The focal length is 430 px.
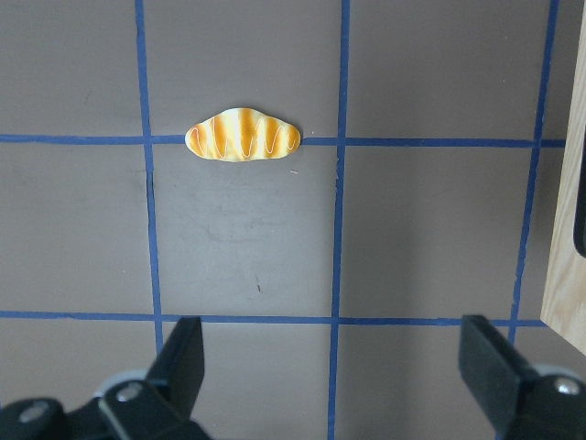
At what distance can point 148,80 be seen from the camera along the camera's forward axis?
1.696ft

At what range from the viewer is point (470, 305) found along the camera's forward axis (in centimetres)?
57.7

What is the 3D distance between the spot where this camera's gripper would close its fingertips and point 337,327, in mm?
443

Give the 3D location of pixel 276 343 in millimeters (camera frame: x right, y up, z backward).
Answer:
(-33, -172, -593)

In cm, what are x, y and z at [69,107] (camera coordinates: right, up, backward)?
(-28.4, 13.6, -52.5)

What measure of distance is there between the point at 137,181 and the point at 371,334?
370 mm

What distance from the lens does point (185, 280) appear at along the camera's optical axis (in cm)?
57.4

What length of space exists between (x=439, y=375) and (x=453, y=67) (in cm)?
41.0

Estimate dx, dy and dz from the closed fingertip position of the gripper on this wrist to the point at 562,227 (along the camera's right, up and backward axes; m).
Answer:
(0.249, 0.029, -0.266)

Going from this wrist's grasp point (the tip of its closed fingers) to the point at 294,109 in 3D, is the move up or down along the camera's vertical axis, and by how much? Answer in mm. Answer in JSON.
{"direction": "up", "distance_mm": 171}

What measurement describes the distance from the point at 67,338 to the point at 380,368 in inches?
17.26

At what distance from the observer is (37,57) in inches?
20.16

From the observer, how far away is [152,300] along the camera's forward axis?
1.907 feet

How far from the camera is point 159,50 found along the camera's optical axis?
50.9cm

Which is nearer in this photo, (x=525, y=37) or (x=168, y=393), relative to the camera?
(x=168, y=393)

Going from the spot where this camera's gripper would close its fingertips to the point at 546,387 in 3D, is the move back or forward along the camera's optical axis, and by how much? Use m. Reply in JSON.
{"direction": "back", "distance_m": 0.060}

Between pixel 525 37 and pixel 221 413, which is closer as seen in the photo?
pixel 525 37

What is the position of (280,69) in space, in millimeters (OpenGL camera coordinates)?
(-24, 178, -512)

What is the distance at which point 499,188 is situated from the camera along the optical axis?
541 mm

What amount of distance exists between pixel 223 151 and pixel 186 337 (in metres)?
0.40

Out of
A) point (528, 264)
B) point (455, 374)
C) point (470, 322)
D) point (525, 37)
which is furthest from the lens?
point (455, 374)

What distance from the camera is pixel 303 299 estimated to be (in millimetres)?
578

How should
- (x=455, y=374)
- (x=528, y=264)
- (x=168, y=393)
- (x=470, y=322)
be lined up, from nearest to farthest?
(x=168, y=393)
(x=470, y=322)
(x=528, y=264)
(x=455, y=374)

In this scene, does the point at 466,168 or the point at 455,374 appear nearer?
the point at 466,168

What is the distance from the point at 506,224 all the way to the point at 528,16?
0.813ft

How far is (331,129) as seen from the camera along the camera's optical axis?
52.8 cm

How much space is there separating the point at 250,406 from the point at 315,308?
0.18m
